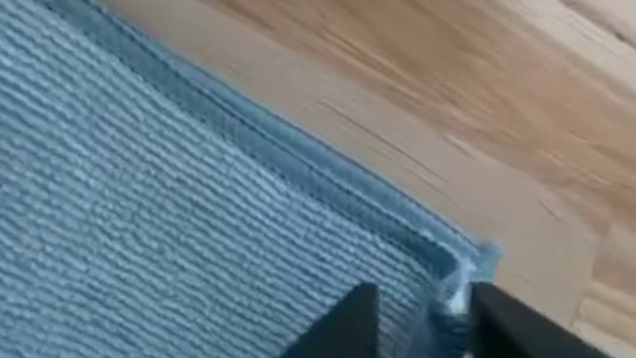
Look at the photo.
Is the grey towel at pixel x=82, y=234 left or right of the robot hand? I'd say left.
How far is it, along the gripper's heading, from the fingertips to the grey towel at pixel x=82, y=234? 1.0 cm or so.
